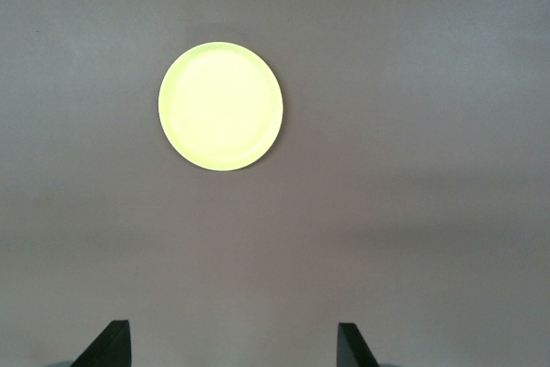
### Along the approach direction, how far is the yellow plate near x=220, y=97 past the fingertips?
Around 39.2 cm forward.

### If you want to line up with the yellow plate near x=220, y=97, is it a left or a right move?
Left, I think.

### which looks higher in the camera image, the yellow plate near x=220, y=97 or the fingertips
In the camera image, the yellow plate near x=220, y=97 appears higher than the fingertips.

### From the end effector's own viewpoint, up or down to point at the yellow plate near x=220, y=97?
It has to go up to point at the yellow plate near x=220, y=97.

